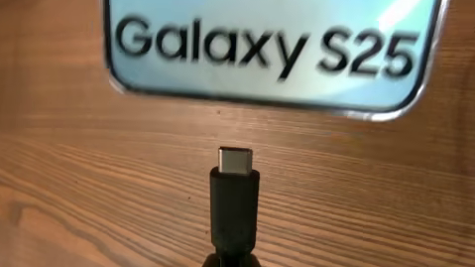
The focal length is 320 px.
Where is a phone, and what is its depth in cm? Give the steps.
Location: (302, 41)
Opposite edges: (105, 47), (435, 47)
Apparent span = 435 - 105 = 330 px
Real span ≈ 7.0 cm
Depth = focal length × real span / apparent span = 320 × 7.0 / 330 = 6.8 cm
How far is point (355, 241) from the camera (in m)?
0.276
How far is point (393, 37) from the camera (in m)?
0.063
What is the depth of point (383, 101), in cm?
6.7
